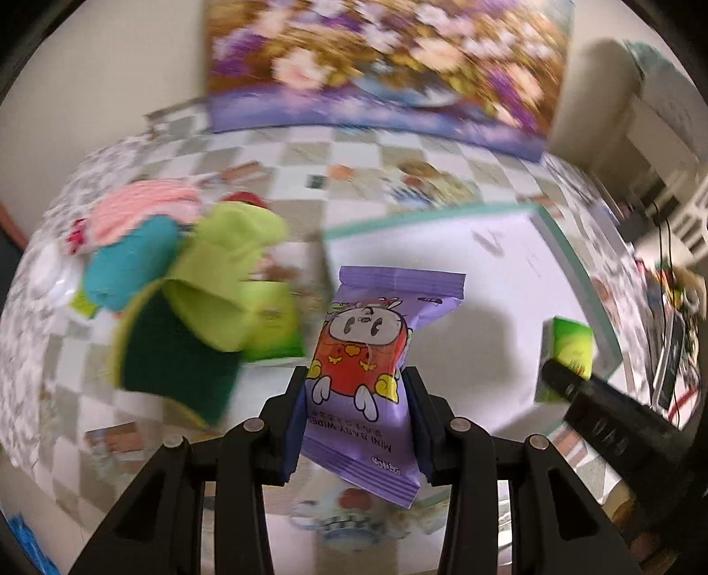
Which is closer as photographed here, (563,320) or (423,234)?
(563,320)

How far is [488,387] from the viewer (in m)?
0.203

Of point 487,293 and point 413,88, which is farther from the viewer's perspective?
point 413,88

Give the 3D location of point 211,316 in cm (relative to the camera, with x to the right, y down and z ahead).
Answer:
(-8.7, 1.7, 15.1)

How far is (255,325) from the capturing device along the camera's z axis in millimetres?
183

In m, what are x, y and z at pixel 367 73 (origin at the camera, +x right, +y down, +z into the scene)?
(0.020, -0.317, 0.310)

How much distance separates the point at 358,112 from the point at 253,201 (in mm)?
252

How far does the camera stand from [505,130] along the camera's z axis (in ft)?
1.171

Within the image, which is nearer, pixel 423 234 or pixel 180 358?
pixel 180 358

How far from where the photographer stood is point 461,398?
19.8cm

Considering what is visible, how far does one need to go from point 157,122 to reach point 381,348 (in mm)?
593

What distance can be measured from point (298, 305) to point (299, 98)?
0.324m

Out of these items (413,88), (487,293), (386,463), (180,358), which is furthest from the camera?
(413,88)

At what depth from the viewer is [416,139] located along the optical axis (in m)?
0.367

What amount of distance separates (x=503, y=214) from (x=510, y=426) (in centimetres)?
23.8

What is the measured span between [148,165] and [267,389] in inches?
16.66

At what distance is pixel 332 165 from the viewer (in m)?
0.321

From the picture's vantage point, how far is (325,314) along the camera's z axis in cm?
22.9

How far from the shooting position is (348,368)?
0.303 feet

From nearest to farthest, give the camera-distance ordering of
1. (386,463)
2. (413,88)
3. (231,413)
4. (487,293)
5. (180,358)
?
(386,463) → (180,358) → (231,413) → (487,293) → (413,88)

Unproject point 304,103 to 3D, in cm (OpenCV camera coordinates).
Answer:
(-7.5, -28.3, 34.2)

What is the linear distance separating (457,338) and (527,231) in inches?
7.65

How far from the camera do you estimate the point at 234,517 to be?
37 millimetres
